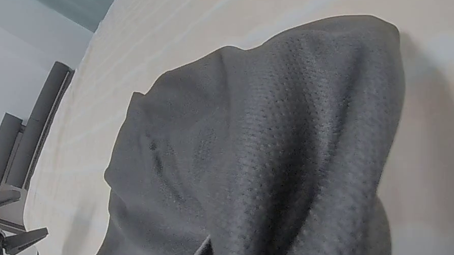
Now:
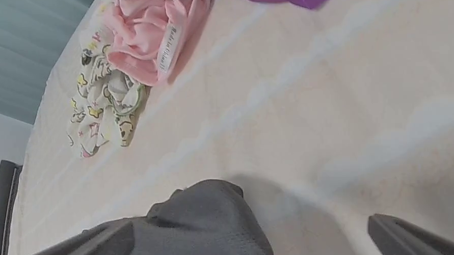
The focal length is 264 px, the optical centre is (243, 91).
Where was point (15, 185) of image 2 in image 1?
[65, 86]
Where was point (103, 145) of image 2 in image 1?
out of view
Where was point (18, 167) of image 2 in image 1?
[73, 67]
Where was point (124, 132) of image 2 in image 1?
out of view
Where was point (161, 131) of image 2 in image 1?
out of view
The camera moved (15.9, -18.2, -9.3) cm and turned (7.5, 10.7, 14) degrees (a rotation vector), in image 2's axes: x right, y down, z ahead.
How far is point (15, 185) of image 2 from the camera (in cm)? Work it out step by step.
Same point in image 1: (65, 86)
Lens distortion: too large to triangulate
Estimated depth ~ 190.9 cm
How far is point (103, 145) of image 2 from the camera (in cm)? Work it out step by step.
Same point in image 1: out of view, so can't triangulate
Estimated depth ~ 36.1 cm
